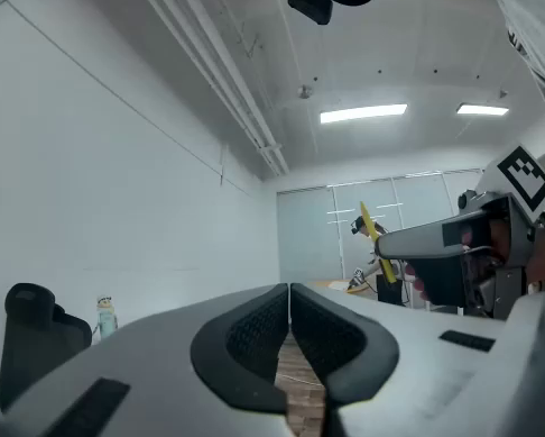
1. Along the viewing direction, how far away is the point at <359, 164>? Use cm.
272.2 centimeters
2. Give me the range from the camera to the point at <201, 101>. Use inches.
63.7 inches
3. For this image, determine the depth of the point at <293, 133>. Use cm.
304.0 centimeters
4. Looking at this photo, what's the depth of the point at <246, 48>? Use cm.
143.9 centimeters
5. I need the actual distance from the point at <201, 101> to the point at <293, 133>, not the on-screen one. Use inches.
75.5 inches
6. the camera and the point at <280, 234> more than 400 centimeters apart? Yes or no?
No
